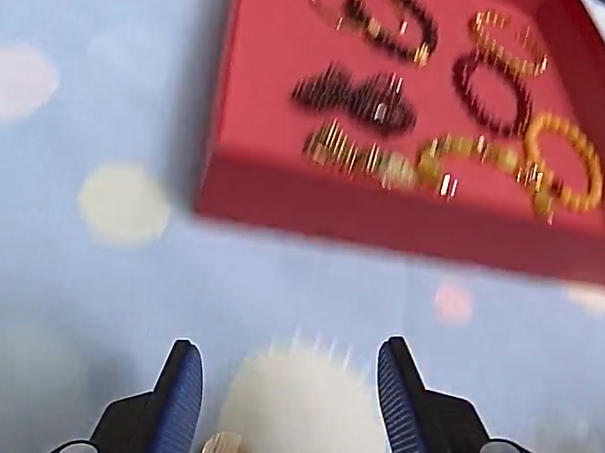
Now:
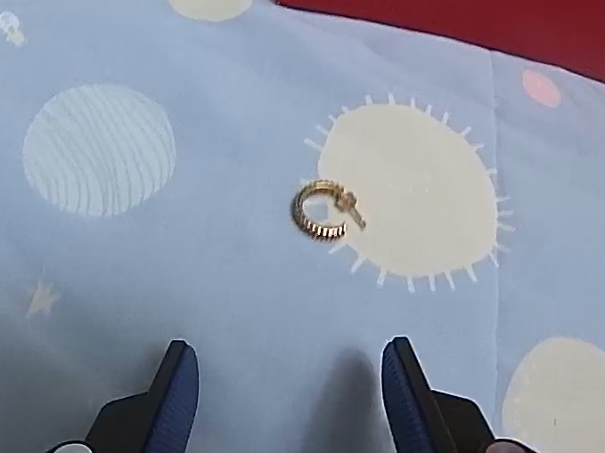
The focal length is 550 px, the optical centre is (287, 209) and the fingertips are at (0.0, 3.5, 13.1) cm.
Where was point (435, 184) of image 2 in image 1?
[327, 431]
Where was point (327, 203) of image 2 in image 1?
out of view
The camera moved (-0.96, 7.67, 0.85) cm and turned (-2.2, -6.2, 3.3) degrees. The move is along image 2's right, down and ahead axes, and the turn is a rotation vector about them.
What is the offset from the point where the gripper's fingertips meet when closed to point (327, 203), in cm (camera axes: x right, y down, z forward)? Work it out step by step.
In image 1: out of view, so can't triangulate
Estimated depth ≈ 16.0 cm
Right of the camera = (x - centre x) · depth / focal length = (327 - 287) · 16.0 / 550 = 1.2 cm
Down from the camera = (y - centre y) · depth / focal length = (203 - 209) · 16.0 / 550 = -0.2 cm
From the fingertips = (right, down, depth) - fingertips = (1.2, -0.2, 16.0) - (0.0, 3.5, 13.1) = (1.2, -3.7, 2.9) cm
Between the fingers? no
